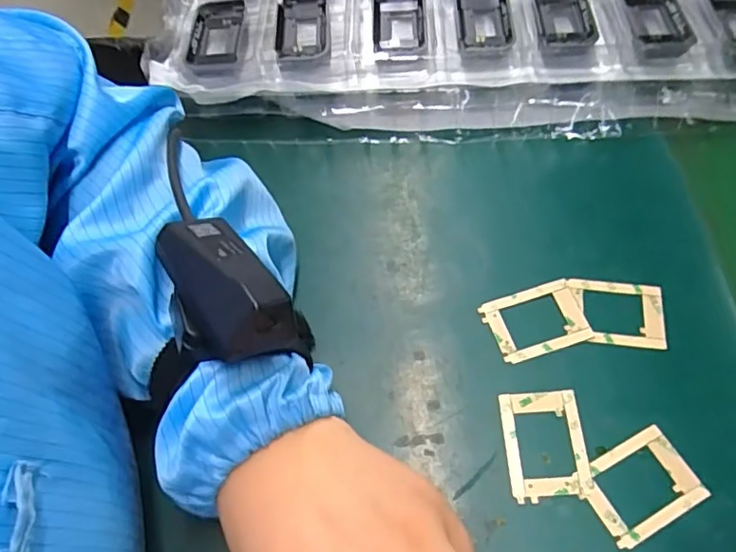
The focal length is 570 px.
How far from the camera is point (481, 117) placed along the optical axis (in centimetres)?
39.5

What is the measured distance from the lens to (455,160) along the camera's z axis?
392 millimetres

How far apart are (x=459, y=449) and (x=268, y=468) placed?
0.341 ft

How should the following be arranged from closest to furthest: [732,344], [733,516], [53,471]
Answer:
[53,471], [733,516], [732,344]

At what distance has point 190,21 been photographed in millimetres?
428

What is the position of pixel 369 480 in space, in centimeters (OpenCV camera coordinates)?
(0.1, 8.3, 23.2)

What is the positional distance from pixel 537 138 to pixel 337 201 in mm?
146

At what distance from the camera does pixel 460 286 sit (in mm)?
337

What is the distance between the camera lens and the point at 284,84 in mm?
393

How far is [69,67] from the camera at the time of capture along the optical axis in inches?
11.20

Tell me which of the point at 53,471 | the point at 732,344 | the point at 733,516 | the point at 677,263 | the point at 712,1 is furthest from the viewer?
the point at 712,1

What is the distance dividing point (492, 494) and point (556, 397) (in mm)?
61

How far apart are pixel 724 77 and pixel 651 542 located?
0.984 feet

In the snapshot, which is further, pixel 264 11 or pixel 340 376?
pixel 264 11

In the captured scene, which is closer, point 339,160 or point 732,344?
point 732,344

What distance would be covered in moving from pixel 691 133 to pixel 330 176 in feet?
0.84

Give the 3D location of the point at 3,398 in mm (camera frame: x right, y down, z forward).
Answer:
(-121, 41, 196)

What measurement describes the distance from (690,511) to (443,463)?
120mm

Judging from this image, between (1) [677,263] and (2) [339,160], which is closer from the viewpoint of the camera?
(1) [677,263]

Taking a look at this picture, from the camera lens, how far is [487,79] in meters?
0.38

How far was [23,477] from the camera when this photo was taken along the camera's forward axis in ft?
0.64

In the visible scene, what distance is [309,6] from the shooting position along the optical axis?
422mm

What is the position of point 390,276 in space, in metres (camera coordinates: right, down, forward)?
(0.014, 0.000, 0.347)
